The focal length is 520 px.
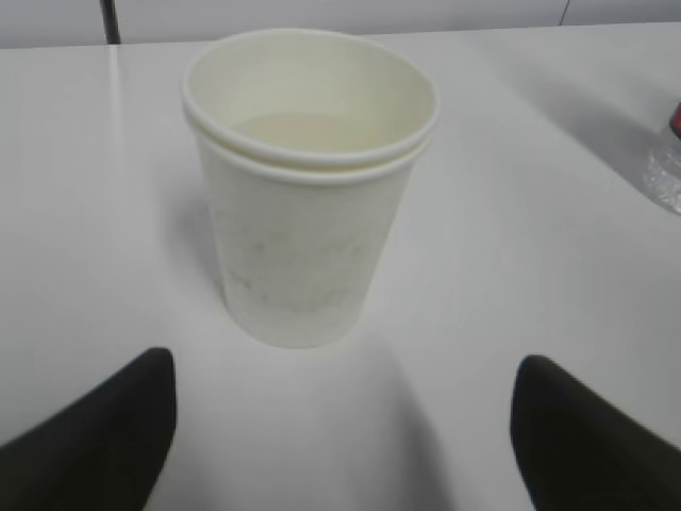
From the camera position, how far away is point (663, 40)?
47.8cm

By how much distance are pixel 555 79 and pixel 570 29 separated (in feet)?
0.397

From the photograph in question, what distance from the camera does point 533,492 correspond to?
11.0cm

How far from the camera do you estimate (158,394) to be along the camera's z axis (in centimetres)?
10.8

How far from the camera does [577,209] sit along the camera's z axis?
0.261 metres

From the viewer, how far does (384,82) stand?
0.173 meters

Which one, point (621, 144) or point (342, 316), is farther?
point (621, 144)

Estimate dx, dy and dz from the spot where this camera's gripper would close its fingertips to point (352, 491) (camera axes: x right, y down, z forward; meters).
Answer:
(0.001, 0.037, 0.022)

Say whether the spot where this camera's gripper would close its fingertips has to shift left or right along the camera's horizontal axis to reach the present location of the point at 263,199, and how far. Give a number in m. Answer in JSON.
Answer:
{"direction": "left", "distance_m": 0.022}

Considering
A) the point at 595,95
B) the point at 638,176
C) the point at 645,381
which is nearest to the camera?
the point at 645,381

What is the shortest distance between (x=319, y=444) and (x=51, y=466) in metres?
0.090

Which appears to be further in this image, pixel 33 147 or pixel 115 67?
pixel 115 67

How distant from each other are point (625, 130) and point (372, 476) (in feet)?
0.942

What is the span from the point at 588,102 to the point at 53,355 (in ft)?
1.145

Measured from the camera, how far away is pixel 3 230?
20.2cm

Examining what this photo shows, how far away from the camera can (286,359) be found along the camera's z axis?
17.3 cm

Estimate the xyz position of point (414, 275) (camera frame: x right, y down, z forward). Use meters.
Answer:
(0.030, 0.015, 0.211)

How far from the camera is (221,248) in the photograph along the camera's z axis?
162 millimetres

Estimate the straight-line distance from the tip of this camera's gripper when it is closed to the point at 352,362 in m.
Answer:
0.055

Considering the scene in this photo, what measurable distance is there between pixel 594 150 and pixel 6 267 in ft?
0.987

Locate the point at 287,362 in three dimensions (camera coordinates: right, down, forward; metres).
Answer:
(-0.017, 0.041, 0.172)

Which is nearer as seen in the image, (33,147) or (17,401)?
(17,401)

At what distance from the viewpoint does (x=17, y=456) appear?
0.246 ft

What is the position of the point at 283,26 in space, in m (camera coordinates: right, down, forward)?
(-0.042, -0.156, 0.387)

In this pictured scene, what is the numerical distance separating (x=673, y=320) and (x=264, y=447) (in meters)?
0.166

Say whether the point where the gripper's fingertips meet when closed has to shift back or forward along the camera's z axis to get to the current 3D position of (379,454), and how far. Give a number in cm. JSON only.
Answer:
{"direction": "forward", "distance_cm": 3.1}

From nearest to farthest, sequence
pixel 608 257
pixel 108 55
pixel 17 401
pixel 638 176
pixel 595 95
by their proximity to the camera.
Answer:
pixel 17 401, pixel 608 257, pixel 638 176, pixel 108 55, pixel 595 95
